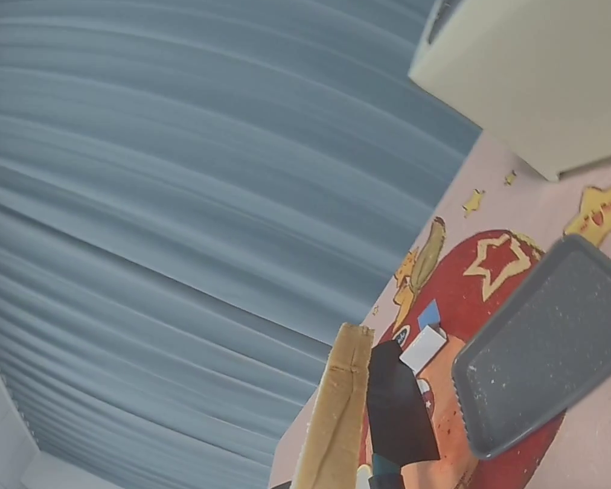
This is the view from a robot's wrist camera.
**distance camera point 520,375
[mm]**
Approximately 182 millimetres.

**Now find how far point 76,232 is from point 462,345. [mm]**
Approximately 1405 millimetres.

**What's the spatial distance between point 421,476 and point 526,407? [mm]**
Approximately 130 millimetres.

**Is point 483,306 more in the foreground than point 421,476? (Y/N)**
N.

**Give the range difference of point 76,232 relative to point 162,76. [mm]**
Approximately 232 millimetres.

**Which has the lower depth value, point 462,345 or point 526,407?**
Point 526,407.

**I need the actual distance from point 520,375 to point 162,76, not the on-screen one. [mm]**
Approximately 1127 millimetres.

